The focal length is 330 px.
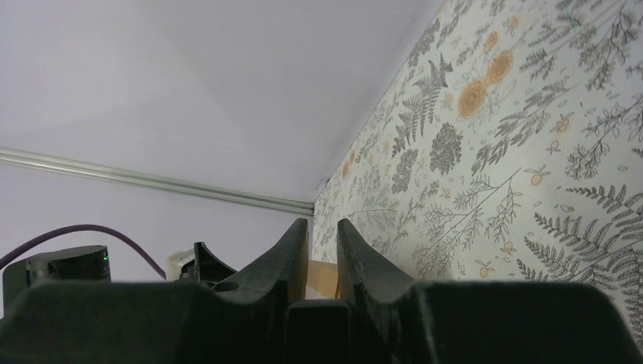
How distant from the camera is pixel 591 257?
198mm

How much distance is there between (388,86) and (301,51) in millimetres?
167

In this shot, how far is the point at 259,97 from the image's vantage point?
63.5 cm

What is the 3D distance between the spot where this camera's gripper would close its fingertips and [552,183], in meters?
0.185

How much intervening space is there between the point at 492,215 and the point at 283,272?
251 mm

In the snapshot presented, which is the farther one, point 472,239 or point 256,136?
point 256,136

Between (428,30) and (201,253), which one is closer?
(201,253)

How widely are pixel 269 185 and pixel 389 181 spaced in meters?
0.492

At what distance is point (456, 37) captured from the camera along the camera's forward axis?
15.35 inches

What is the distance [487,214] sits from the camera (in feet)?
0.946

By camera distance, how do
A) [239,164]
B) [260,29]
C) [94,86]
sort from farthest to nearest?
[239,164] > [94,86] > [260,29]

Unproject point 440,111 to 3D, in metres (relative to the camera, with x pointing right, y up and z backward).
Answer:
(0.139, 0.089, -0.392)

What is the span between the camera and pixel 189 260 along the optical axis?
377 mm

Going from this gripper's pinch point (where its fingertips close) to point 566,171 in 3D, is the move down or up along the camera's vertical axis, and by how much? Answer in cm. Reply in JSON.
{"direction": "up", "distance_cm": 2.8}

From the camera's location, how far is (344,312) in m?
0.075

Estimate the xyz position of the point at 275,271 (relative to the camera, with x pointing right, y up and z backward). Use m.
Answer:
(-0.013, -0.023, -0.086)

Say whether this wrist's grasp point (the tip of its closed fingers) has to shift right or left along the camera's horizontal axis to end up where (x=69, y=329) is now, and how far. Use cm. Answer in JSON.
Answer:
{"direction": "left", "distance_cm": 2.3}

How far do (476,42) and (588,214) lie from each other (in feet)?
0.742

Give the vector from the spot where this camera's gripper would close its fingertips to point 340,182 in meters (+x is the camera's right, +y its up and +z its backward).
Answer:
(0.037, 0.026, -0.577)

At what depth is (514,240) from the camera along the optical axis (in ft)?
0.837

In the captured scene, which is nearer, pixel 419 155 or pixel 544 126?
pixel 544 126

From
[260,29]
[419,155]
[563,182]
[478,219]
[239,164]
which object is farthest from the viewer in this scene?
[239,164]

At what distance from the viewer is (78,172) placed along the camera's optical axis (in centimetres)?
84.6

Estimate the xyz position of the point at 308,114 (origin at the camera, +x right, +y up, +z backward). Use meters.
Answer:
(-0.032, 0.145, -0.673)

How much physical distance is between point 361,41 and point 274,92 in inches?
7.47

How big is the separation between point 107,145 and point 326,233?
56.4 cm

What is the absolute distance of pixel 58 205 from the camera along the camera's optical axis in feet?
2.632
